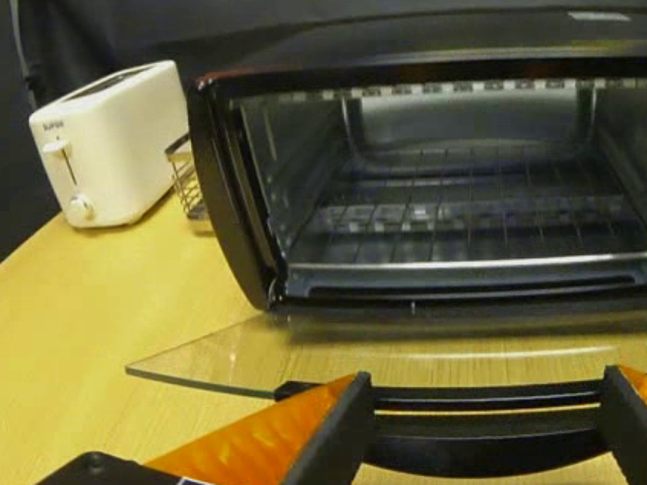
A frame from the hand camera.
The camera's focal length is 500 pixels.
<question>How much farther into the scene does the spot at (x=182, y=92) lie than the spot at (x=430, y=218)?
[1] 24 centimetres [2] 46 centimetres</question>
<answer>[1]</answer>
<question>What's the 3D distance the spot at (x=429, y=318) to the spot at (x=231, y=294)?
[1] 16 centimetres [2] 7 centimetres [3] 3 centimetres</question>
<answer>[1]</answer>
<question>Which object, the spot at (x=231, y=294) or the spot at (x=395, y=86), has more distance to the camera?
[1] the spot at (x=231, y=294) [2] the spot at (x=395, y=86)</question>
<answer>[1]</answer>
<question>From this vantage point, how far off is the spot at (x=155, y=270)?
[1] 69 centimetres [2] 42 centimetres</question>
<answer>[2]</answer>
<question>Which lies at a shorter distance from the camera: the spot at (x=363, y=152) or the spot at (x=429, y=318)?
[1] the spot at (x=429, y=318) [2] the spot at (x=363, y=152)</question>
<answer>[1]</answer>
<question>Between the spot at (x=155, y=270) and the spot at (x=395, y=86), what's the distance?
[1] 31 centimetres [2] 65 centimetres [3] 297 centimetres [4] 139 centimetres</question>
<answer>[1]</answer>
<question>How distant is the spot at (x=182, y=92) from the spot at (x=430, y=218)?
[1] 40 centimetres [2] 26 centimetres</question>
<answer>[1]</answer>
